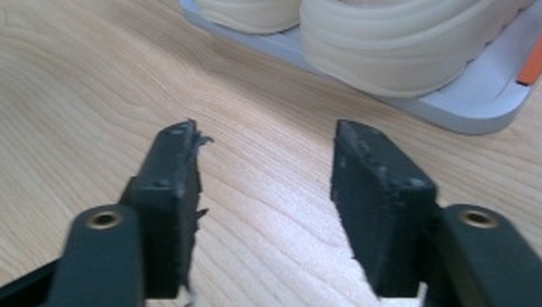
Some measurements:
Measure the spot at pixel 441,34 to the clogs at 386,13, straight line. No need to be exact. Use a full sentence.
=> Taking depth into account, the spot at pixel 441,34 and the clogs at 386,13 are 27 mm apart.
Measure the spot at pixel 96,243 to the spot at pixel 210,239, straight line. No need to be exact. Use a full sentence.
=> Taking depth into account, the spot at pixel 96,243 and the spot at pixel 210,239 are 137 mm apart.
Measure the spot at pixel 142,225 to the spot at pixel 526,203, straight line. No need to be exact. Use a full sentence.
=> Taking depth into account, the spot at pixel 142,225 and the spot at pixel 526,203 are 170 mm apart.
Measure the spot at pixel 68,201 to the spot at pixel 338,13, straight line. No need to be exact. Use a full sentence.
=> Taking depth into account, the spot at pixel 68,201 and the spot at pixel 338,13 are 181 mm apart.
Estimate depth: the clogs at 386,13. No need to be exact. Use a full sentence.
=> The clogs at 386,13 lies at roughly 171 mm from the camera.
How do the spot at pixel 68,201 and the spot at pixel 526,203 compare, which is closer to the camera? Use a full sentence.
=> Of the spot at pixel 68,201 and the spot at pixel 526,203, the camera is closer to the spot at pixel 526,203.
